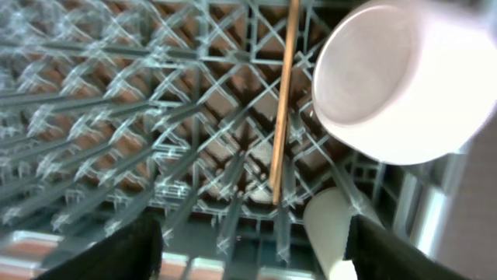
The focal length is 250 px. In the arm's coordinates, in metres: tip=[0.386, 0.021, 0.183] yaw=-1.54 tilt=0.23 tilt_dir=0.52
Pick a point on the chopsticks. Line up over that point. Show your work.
Chopsticks: at (283, 101)
Where the gripper would land: (268, 129)
Error right in the image ~ 0.014 m
Error up in the image ~ 0.033 m
Image right, in the arm's axes = (cos(yaw), sin(yaw)) = (cos(-1.54), sin(-1.54)) = (0.031, -1.000)
Image up, in the arm's axes = (-sin(yaw), cos(yaw)) = (1.000, 0.031)
Move = error right * image right + error up * image up = 0.014 * (0.031, -1.000) + 0.033 * (1.000, 0.031) = (0.033, -0.013) m
New position = tip + move = (0.386, 0.021) + (0.033, -0.013) = (0.419, 0.008) m
Distance to move = sqrt(0.033**2 + (-0.013)**2) = 0.035 m
Lined up already (within 0.02 m)? 0.035 >= 0.02, so no
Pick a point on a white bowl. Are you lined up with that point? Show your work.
White bowl: at (404, 78)
Where the gripper would land: (268, 129)
Error right in the image ~ 0.079 m
Error up in the image ~ 0.057 m
Image right, in the arm's axes = (cos(yaw), sin(yaw)) = (cos(-1.54), sin(-1.54)) = (0.031, -1.000)
Image up, in the arm's axes = (-sin(yaw), cos(yaw)) = (1.000, 0.031)
Move = error right * image right + error up * image up = 0.079 * (0.031, -1.000) + 0.057 * (1.000, 0.031) = (0.059, -0.077) m
New position = tip + move = (0.386, 0.021) + (0.059, -0.077) = (0.445, -0.056) m
Distance to move = sqrt(0.059**2 + (-0.077)**2) = 0.097 m
Lined up (within 0.02 m)? 0.097 >= 0.02, so no
